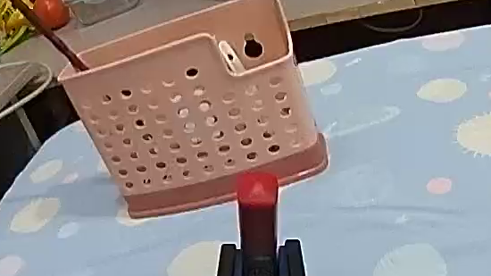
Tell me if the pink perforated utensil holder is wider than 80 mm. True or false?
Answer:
True.
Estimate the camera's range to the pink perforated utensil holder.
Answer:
438 mm.
